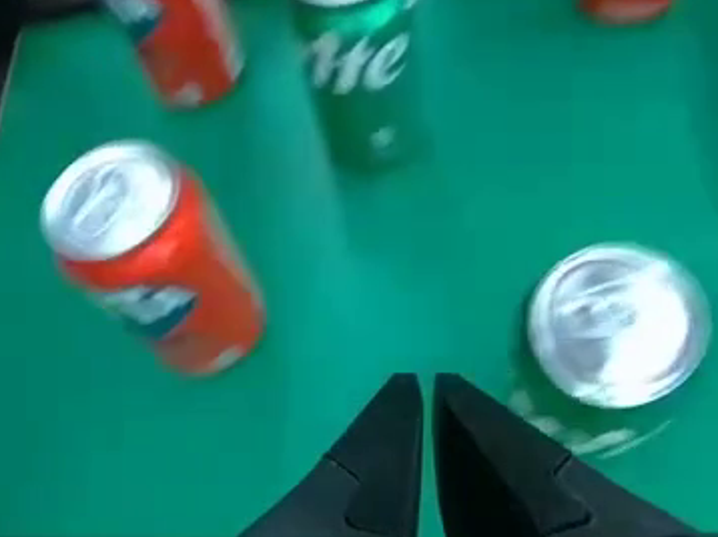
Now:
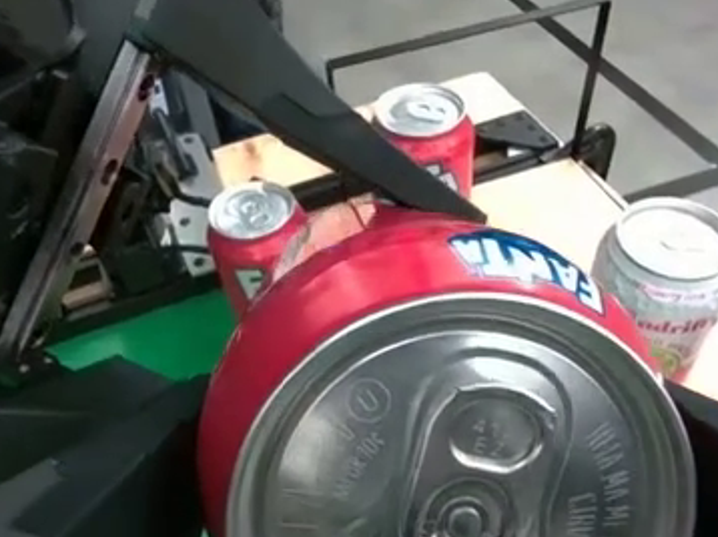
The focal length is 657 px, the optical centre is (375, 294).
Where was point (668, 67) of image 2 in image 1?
out of view
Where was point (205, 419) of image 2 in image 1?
on the gripper
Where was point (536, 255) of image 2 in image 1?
moved
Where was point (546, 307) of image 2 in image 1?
moved
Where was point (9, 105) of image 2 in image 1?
out of view
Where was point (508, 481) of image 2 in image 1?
moved
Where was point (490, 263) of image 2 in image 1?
moved
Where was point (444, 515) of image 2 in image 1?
moved
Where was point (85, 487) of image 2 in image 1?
on the gripper
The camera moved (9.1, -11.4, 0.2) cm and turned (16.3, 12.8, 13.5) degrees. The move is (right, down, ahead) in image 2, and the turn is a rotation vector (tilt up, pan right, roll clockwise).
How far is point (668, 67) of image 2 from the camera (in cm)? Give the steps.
In image 1: out of view, so can't triangulate
Depth: about 223.6 cm
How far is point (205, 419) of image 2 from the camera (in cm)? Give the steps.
In image 1: it moves with the camera, so can't triangulate
Depth: about 8.7 cm
